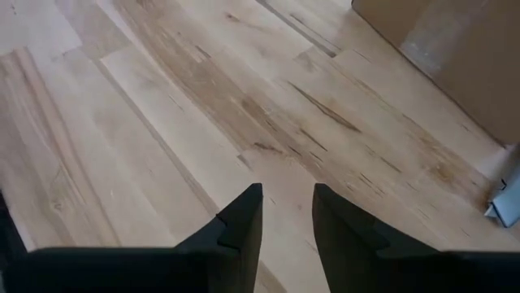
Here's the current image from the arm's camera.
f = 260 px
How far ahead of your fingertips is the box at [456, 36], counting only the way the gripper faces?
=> 7.8 inches
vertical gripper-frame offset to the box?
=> Up: 2.7 inches
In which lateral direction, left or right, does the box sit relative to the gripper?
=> Right
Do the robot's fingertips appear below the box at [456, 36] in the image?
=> Yes
